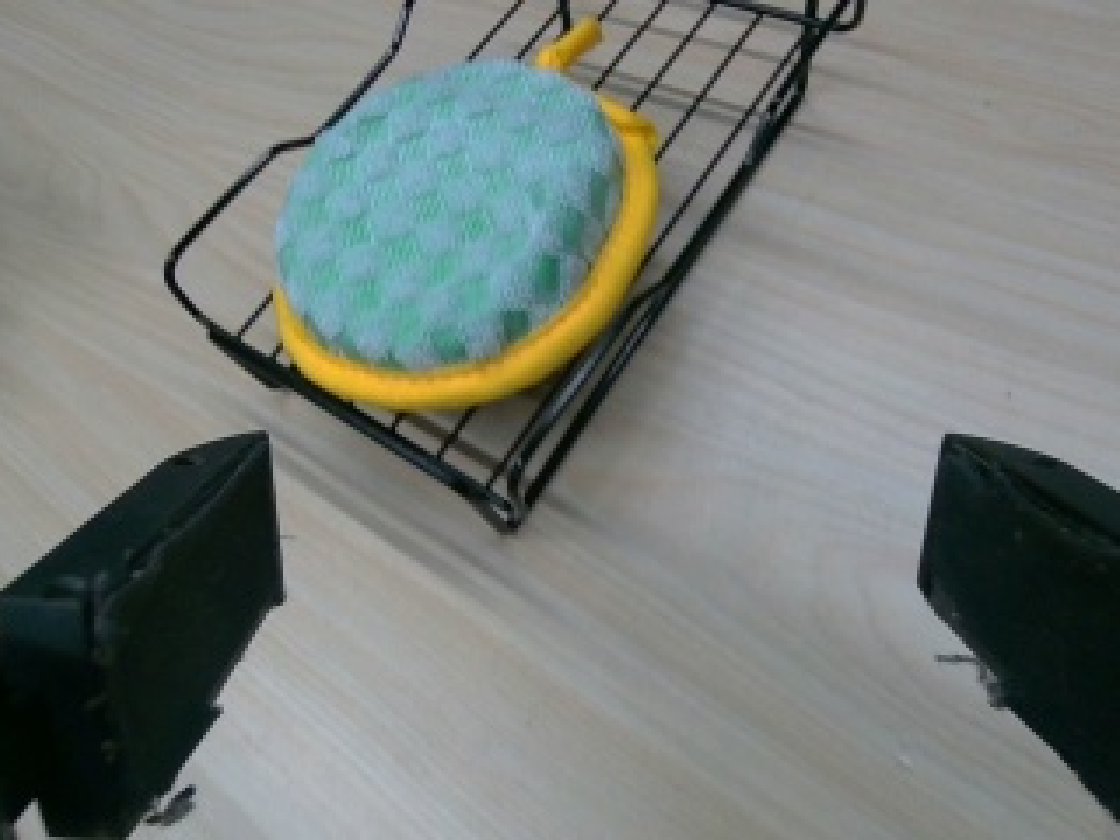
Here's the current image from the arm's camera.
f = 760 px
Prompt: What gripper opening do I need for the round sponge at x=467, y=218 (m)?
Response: 0.108 metres

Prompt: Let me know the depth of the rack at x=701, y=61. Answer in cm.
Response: 30.2 centimetres

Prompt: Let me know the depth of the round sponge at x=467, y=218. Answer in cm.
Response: 20.8 centimetres

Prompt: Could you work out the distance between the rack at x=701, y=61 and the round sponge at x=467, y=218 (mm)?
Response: 154 millimetres

